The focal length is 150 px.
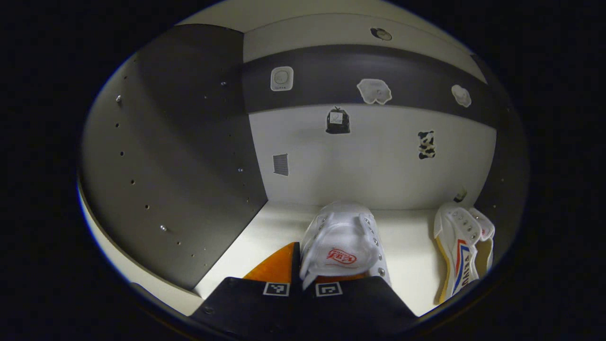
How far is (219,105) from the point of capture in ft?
0.553

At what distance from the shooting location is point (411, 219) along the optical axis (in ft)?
0.684

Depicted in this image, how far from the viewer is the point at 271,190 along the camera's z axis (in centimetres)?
30.1

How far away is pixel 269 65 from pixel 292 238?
306 millimetres

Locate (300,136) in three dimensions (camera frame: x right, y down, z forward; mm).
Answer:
(-4, -61, 222)

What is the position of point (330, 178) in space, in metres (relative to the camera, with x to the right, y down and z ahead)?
(0.046, 0.012, 0.246)

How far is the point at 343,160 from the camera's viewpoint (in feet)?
0.731

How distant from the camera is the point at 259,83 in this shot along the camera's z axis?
0.191 meters

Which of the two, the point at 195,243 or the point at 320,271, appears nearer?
the point at 320,271

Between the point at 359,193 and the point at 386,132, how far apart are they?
0.411ft

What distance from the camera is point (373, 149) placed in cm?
19.8

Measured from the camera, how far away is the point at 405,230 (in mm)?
189

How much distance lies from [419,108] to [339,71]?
0.123 m

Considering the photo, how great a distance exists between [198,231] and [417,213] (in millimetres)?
359

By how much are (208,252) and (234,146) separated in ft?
0.606

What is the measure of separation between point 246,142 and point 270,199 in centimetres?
14.9

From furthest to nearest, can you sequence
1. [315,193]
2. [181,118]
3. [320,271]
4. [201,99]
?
1. [315,193]
2. [201,99]
3. [181,118]
4. [320,271]

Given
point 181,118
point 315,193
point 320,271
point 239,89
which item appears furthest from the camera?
point 315,193

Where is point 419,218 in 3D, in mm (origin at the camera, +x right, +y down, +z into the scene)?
(215, 97, 204)

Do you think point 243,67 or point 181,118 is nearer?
point 181,118

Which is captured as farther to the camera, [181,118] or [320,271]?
[181,118]

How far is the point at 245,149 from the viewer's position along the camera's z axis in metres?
0.238

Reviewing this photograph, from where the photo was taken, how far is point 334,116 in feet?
0.628
